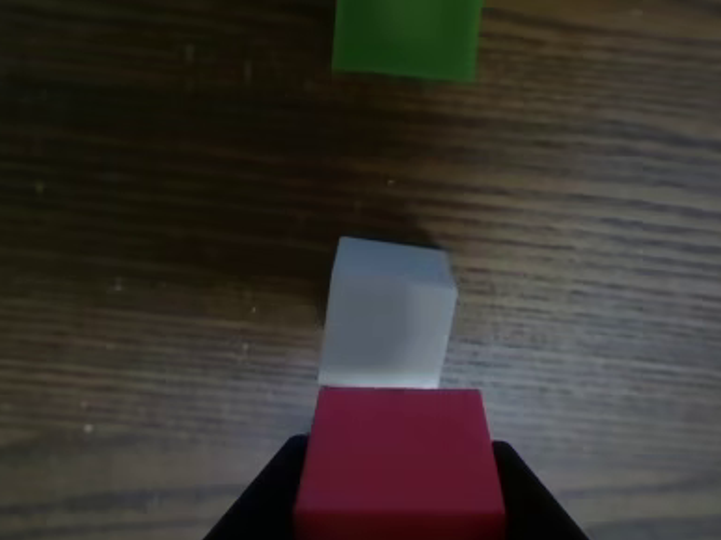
depth from camera for the point at <27, 21>
Answer in cm. Roughly is fine. Use a full sentence.
Answer:
The camera sees the point at <27, 21> at a depth of 13 centimeters.
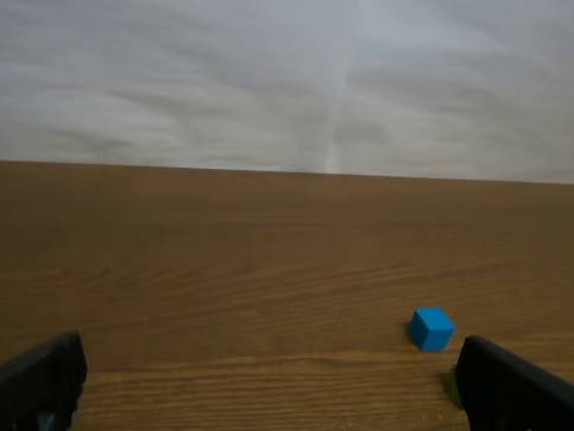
depth from camera for the point at <0, 120>
Answer in cm. Roughly is fine. Use a full sentence.
Answer:
The camera sees the point at <0, 120> at a depth of 52 centimeters.
